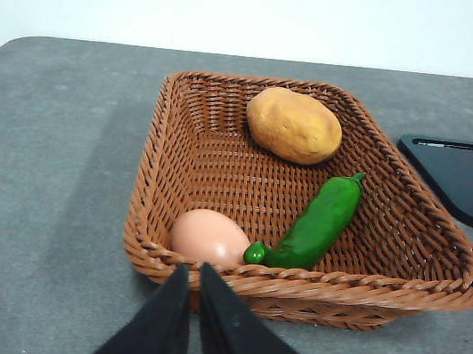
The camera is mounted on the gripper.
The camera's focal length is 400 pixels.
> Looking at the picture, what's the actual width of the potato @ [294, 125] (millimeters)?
62 mm
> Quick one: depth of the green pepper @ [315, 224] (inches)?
10.9 in
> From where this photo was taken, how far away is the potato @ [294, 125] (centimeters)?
35.9 cm
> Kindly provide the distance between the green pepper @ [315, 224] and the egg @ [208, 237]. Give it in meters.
0.081 m
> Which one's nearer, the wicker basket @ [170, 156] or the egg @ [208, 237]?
the egg
